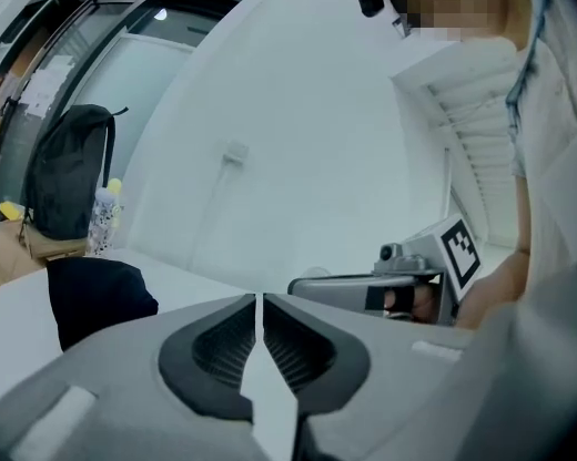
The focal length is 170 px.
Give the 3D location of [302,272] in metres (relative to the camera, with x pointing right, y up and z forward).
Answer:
(0.066, -0.194, 0.780)

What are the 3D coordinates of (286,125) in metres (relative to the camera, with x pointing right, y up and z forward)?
(0.003, 0.467, 0.664)

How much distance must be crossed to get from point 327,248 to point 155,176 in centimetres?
80.8

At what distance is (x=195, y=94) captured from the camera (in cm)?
48.1

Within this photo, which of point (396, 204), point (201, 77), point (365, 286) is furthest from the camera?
point (396, 204)

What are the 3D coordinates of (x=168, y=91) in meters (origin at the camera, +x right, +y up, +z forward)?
(-0.455, 0.539, 0.415)

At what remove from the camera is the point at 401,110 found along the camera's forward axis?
0.998 metres

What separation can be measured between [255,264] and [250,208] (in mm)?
234

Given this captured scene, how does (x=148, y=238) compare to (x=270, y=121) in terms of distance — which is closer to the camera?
(x=148, y=238)

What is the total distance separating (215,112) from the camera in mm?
534

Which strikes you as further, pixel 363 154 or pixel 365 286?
pixel 363 154

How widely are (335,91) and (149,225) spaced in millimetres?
1125

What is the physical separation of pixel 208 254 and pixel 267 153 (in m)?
0.483

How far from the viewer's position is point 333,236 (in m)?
0.827

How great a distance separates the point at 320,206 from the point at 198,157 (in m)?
0.569

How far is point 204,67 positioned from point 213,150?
1.329 feet

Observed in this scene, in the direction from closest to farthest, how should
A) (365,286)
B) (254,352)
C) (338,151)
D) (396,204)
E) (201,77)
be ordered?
(365,286)
(254,352)
(201,77)
(338,151)
(396,204)

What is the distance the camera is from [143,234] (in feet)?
1.623

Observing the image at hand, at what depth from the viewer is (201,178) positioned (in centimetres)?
56.2

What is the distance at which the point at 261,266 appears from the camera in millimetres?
701

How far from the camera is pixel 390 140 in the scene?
956 mm

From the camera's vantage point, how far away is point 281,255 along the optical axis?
2.389ft

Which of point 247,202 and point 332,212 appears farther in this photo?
point 332,212
